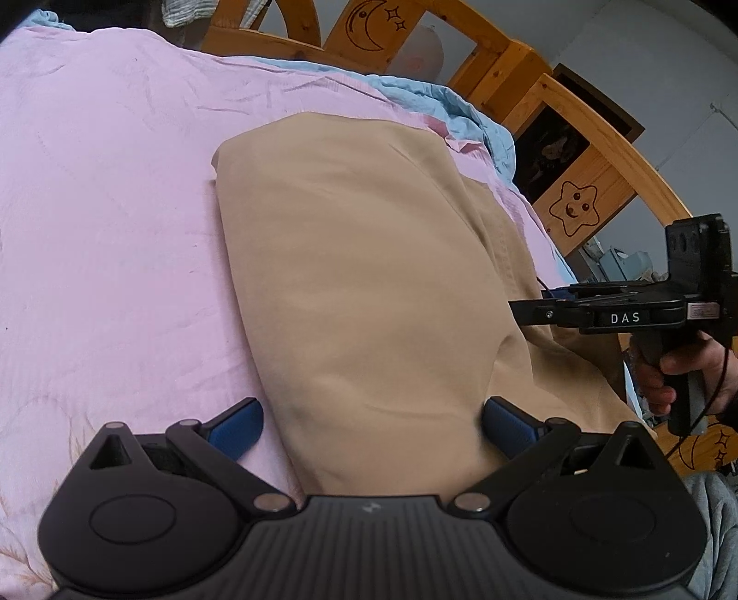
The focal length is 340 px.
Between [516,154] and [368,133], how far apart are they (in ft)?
1.86

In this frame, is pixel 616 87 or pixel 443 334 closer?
pixel 443 334

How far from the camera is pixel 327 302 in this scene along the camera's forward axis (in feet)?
0.39

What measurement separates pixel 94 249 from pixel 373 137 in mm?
164

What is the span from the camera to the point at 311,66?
1.269ft

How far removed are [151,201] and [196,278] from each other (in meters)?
0.07

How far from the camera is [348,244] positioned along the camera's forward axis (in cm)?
13.4

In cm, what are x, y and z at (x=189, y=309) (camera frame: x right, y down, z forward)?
(-8.8, -0.3, 14.7)

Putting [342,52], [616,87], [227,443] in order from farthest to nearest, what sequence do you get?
[616,87]
[342,52]
[227,443]

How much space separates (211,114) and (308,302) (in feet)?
0.80

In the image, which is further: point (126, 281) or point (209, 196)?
point (209, 196)

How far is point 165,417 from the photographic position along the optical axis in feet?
0.38

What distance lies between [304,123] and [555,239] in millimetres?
523

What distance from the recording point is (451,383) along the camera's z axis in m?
0.13

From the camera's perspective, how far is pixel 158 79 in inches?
8.74

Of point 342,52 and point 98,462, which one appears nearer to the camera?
point 98,462

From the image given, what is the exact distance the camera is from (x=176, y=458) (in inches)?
3.12

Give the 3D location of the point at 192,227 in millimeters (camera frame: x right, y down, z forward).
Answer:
(-104, -51, 173)

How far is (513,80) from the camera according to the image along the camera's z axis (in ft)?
1.67

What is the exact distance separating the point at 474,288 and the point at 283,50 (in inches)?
19.68

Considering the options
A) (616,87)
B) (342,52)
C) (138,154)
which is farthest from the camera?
(616,87)

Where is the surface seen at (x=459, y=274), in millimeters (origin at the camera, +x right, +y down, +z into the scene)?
(39, -19, 151)

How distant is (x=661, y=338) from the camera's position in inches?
7.46
